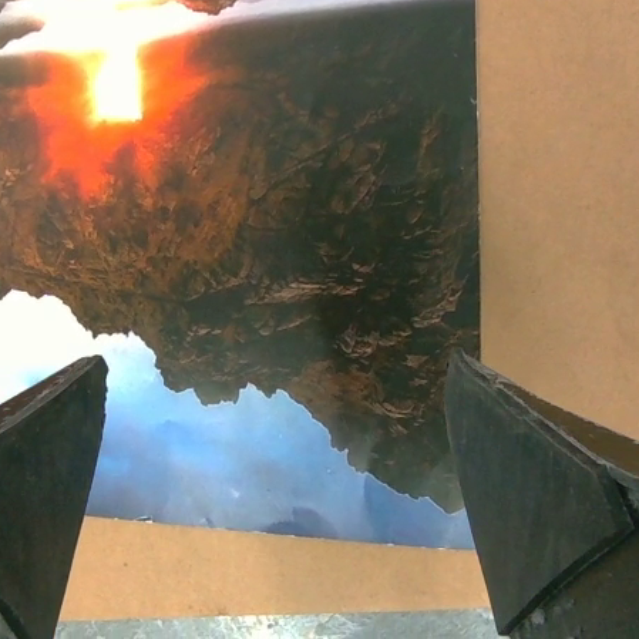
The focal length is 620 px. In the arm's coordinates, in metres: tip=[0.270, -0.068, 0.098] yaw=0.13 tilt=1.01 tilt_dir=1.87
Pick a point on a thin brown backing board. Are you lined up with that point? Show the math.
Thin brown backing board: at (636, 329)
Spot straight below the gripper: (334, 367)
Error right in the picture: about 0.105 m
Error up in the picture: about 0.014 m
Picture right, in the arm's axes = (cos(yaw), sin(yaw)) = (cos(0.13), sin(0.13)) = (0.992, 0.130)
Picture up, in the arm's axes = (-sin(yaw), cos(yaw)) = (-0.130, 0.992)
Move = error right * picture right + error up * picture up = 0.105 * (0.992, 0.130) + 0.014 * (-0.130, 0.992) = (0.102, 0.028) m
Goal = tip + move = (0.270, -0.068) + (0.102, 0.028) = (0.372, -0.040) m
Distance to move = sqrt(0.102^2 + 0.028^2) = 0.106 m
Lined up (within 0.02 m)? 0.106 >= 0.02, so no
